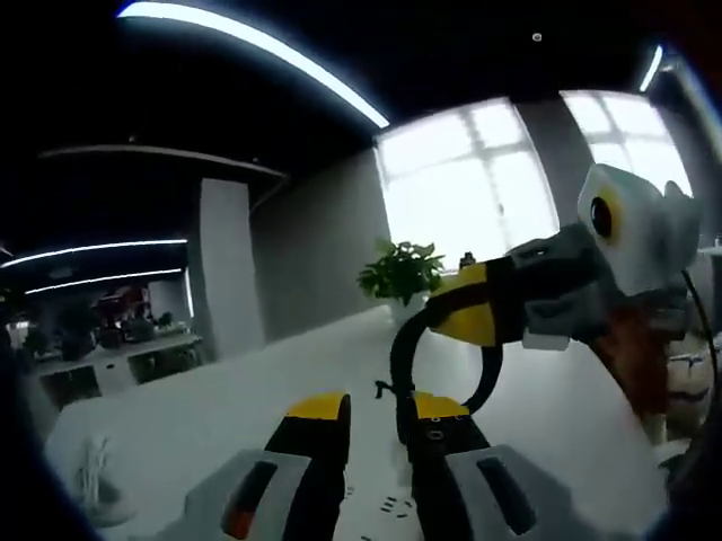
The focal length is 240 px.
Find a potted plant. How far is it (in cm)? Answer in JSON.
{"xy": [404, 273], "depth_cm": 91.8}
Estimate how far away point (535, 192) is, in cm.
174.3
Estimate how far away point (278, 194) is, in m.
3.30
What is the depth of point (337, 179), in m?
2.74
